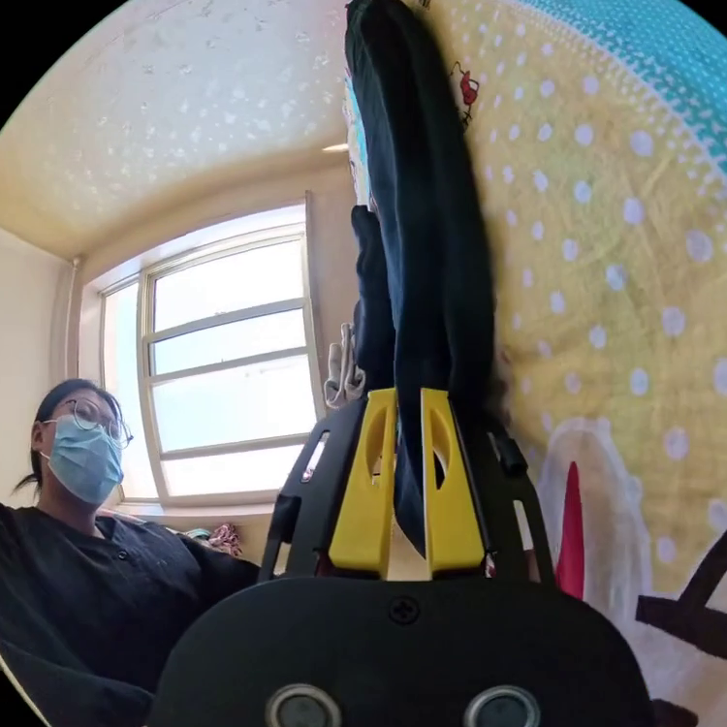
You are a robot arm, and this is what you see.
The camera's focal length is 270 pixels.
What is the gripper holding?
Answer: The gripper is holding a piece of dark fabric between its jaws.
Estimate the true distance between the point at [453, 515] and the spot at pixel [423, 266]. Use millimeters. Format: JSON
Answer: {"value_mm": 97}
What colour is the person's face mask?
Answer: Light blue
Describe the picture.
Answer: A gripper with yellow fingertips holds dark cloth beside a colourful polka-dot fabric, while a person wearing glasses and a face mask is near a bright window.
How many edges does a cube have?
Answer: A cube has 12 edges.
